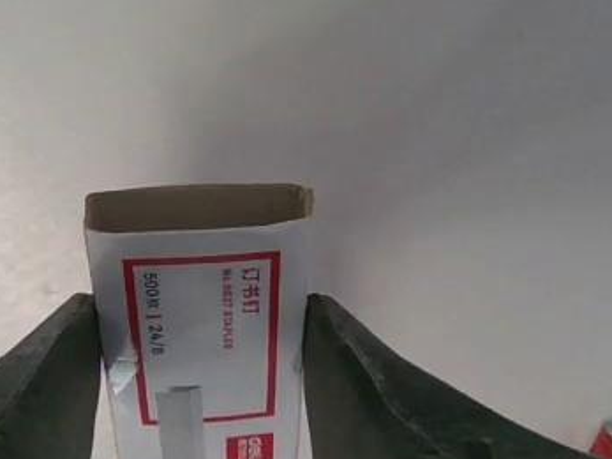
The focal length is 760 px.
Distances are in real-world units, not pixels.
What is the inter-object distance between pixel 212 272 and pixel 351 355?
0.034 metres

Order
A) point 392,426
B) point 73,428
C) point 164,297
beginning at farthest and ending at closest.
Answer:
point 164,297
point 73,428
point 392,426

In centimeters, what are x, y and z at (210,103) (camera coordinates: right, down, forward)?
(-1.9, -2.5, 14.9)

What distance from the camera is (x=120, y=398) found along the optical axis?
0.145 meters

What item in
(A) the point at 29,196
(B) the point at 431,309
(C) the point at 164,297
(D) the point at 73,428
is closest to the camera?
(D) the point at 73,428

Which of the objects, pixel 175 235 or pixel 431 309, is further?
pixel 431 309

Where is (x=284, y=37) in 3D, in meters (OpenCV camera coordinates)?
(-0.004, -0.036, 0.145)

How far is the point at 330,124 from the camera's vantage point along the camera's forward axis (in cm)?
15.4

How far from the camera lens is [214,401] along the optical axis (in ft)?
0.490

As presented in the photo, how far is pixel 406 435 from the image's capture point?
0.273ft

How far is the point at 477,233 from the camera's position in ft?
0.551

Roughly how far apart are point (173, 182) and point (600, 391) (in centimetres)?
11.4

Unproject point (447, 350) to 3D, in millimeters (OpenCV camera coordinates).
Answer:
(32, 28, 181)

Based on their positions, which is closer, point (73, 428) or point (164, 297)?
point (73, 428)

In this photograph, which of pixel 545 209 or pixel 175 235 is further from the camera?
pixel 545 209

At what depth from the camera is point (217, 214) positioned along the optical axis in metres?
0.133

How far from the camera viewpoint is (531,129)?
15.8 cm

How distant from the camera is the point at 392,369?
105 millimetres

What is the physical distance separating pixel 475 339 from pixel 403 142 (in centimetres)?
5.3

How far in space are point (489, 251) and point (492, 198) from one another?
0.042 feet

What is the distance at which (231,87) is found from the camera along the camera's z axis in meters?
0.148

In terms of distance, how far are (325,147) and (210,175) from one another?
2.4cm

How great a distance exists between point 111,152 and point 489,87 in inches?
3.00
